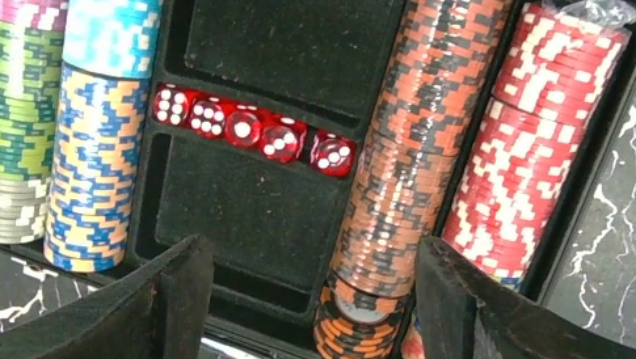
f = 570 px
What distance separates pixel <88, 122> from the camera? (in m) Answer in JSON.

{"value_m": 0.257}

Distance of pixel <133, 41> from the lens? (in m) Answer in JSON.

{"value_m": 0.248}

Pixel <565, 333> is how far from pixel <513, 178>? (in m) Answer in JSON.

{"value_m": 0.146}

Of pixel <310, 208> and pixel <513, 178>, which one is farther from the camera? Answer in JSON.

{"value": "pixel <310, 208>"}

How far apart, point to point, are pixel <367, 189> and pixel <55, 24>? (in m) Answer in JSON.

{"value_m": 0.159}

